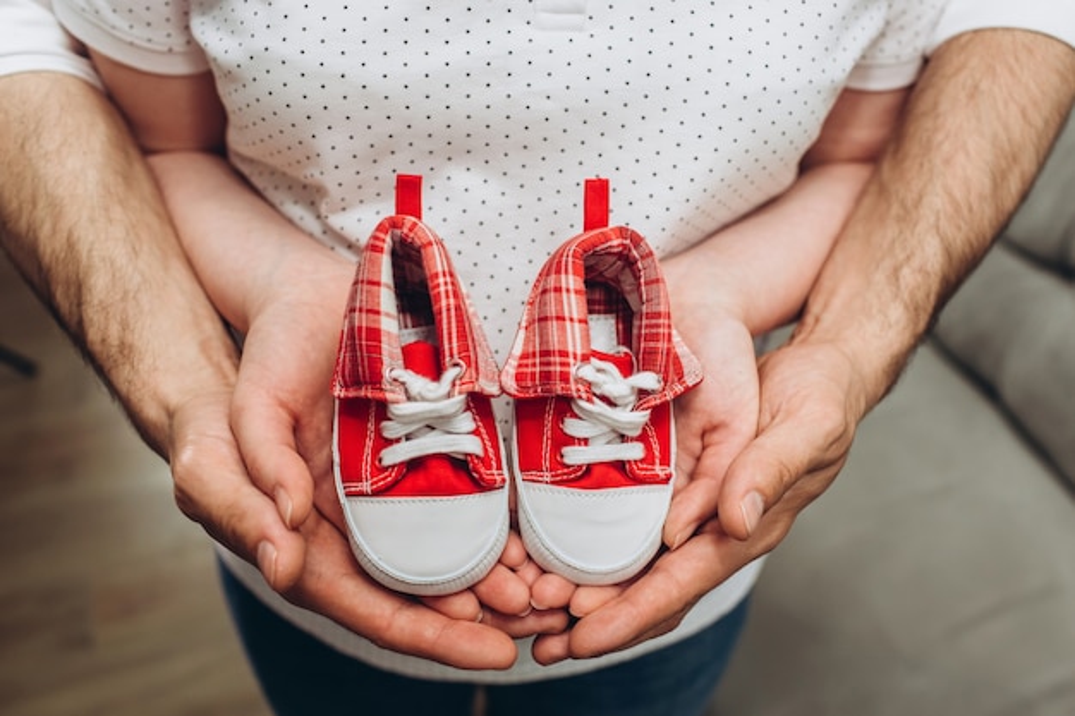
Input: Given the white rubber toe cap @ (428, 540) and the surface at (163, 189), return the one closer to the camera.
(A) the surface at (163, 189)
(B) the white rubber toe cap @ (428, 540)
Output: B
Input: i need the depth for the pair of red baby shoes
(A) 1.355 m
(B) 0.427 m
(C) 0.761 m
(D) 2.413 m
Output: B
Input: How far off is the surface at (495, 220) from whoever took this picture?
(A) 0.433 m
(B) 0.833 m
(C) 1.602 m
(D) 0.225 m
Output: A
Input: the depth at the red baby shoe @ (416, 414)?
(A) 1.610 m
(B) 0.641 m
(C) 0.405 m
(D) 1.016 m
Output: C
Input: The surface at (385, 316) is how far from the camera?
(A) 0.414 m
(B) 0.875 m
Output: A
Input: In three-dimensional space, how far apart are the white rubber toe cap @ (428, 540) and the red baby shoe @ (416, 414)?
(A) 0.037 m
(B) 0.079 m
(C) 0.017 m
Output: A
